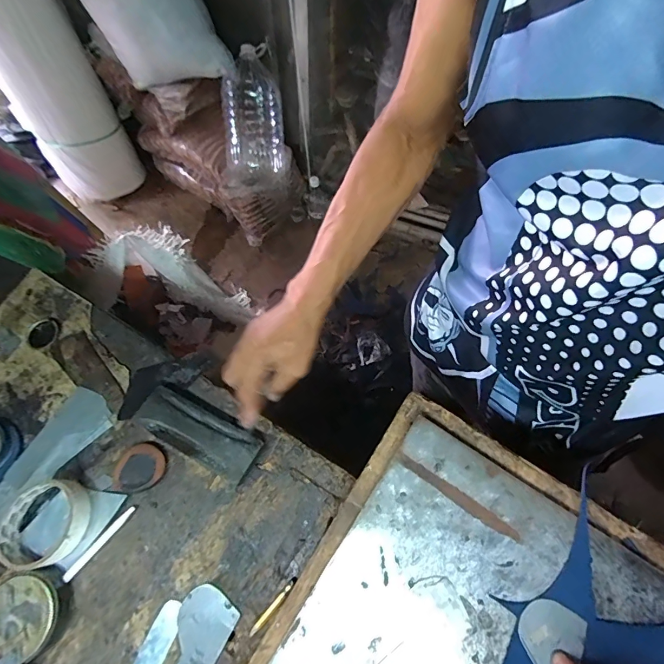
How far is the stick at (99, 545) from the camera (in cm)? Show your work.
Opposite edges: (134, 506), (62, 582)
Physical size across the view ~ 11.1 cm
Size in the image = sqrt((134 - 62)**2 + (582 - 506)**2) = 105 px
Focal length ~ 400 px
Distance = focal length * physical size / size in the image = 400 * 11.1 / 105 = 42.3 cm
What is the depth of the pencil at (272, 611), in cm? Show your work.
Opposite edges: (296, 579), (249, 636)
Physical size across the view ~ 7.3 cm
Size in the image = sqrt((296 - 249)**2 + (636 - 579)**2) = 74 px
Distance = focal length * physical size / size in the image = 400 * 7.3 / 74 = 39.5 cm
